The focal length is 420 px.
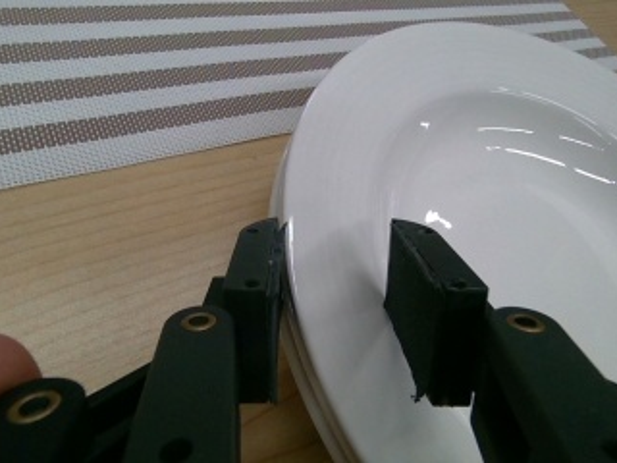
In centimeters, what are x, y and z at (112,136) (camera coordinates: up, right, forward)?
(3.8, -7.8, 16.4)

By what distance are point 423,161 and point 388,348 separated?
0.315ft

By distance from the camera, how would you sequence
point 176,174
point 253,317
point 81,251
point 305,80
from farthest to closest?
1. point 305,80
2. point 176,174
3. point 81,251
4. point 253,317

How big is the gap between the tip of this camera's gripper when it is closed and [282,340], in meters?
0.029

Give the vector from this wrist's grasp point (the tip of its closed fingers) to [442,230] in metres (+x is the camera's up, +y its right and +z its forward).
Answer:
(0.008, 0.045, 0.050)

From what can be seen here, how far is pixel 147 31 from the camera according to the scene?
0.648 feet

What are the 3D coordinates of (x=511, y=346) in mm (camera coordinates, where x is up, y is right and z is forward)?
(-17, 30, 63)

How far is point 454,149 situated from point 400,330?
0.109 meters

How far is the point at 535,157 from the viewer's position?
187 mm

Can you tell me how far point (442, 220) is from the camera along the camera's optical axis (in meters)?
0.165

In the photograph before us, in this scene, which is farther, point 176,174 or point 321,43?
point 321,43

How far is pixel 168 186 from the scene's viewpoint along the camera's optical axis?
0.161 metres

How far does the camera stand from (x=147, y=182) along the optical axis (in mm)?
159

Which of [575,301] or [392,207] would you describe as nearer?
[392,207]

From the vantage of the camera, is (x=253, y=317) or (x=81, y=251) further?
(x=81, y=251)

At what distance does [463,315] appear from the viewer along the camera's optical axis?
7.1 cm

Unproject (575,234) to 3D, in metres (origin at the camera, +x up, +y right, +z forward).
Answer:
(-0.001, 0.117, 0.184)

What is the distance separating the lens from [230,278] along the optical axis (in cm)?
7.4

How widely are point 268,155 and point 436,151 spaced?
7.0 cm

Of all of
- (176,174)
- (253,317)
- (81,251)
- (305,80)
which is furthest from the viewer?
(305,80)

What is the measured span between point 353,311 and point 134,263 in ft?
0.286

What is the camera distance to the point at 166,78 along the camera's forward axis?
187mm

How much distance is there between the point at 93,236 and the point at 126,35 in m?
0.106

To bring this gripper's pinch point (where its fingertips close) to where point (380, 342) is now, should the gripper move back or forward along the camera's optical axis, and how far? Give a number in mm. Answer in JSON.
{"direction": "back", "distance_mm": 25}

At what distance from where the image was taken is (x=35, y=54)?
171mm

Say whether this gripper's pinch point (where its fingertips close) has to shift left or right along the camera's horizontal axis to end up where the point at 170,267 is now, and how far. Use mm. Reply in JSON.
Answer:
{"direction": "left", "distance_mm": 55}

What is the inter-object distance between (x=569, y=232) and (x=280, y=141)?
0.133 meters
